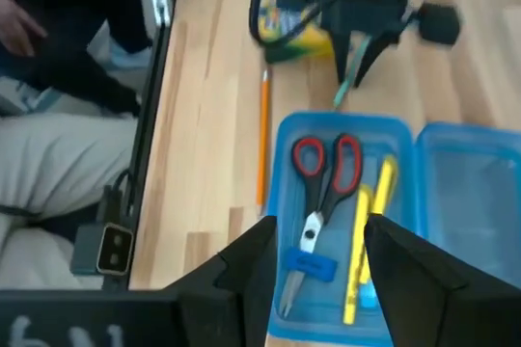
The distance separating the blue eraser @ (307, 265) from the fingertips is 203 mm.
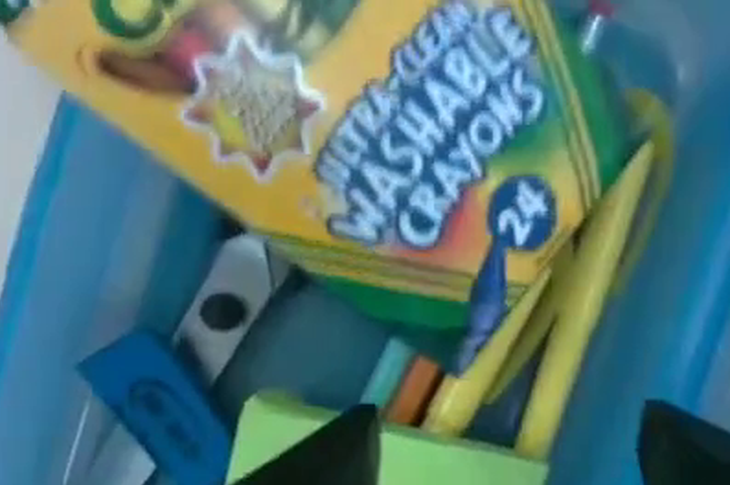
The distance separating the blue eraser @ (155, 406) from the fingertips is 88 mm.
